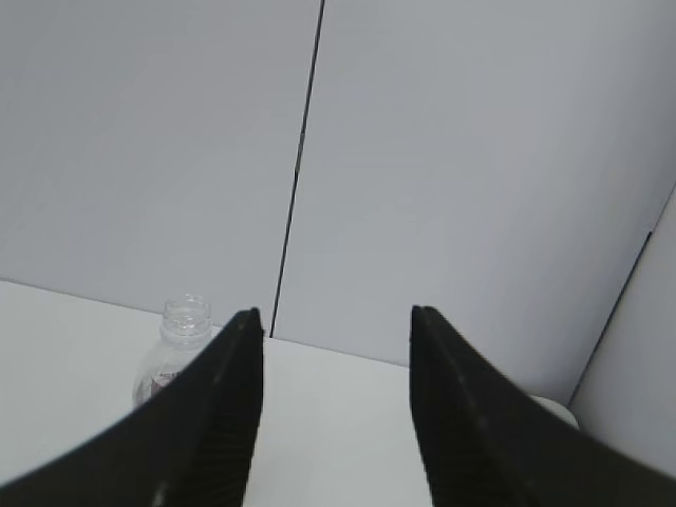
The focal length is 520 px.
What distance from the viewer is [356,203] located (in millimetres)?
561

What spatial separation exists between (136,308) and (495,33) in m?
0.517

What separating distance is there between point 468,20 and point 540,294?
1.023ft

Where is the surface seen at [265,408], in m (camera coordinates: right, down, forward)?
(-0.079, 0.183, 0.548)

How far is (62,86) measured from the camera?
0.533m

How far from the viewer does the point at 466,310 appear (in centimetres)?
61.5

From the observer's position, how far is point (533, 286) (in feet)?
1.950

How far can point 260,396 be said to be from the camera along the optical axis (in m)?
0.114

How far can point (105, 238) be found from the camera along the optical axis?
24.15 inches

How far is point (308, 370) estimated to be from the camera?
615 millimetres

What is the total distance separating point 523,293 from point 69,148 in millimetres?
530

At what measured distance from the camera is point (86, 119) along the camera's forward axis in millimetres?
548

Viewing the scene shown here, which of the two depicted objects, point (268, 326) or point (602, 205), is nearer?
point (602, 205)

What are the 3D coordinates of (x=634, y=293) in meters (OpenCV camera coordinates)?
(0.331, 0.066, 0.590)

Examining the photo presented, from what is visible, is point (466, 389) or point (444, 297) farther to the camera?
point (444, 297)

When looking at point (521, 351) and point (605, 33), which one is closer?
point (605, 33)

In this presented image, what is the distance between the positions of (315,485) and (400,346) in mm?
217
